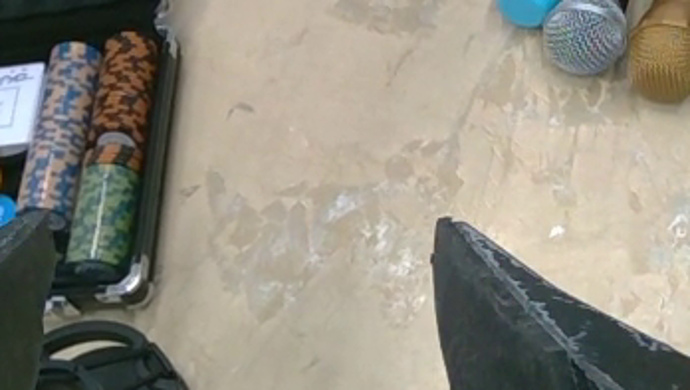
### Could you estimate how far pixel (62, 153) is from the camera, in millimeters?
561 mm

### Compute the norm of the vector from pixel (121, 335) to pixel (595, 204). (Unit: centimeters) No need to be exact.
29 cm

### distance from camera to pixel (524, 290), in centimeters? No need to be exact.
11 cm

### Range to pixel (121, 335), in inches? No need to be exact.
20 in

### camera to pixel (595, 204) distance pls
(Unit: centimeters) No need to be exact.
52 cm

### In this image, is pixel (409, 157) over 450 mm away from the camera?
yes

